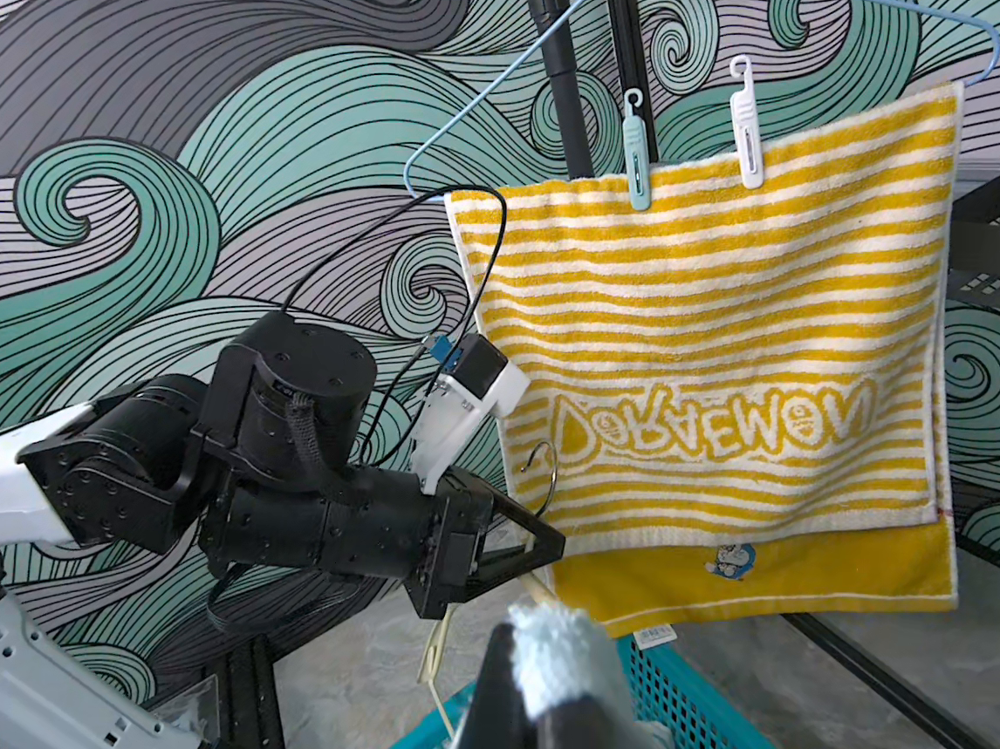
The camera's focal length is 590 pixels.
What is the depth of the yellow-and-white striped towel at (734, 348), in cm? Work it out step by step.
Actual span ≈ 29.2 cm
Opposite edges: (713, 158), (757, 542)
Apparent span = √((757 − 713)² + (542 − 158)²) = 387 px
Depth = focal length × actual span / apparent span = 590 × 29.2 / 387 = 44.5 cm
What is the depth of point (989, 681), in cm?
52.6
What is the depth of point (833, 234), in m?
0.393
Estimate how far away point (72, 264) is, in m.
0.595
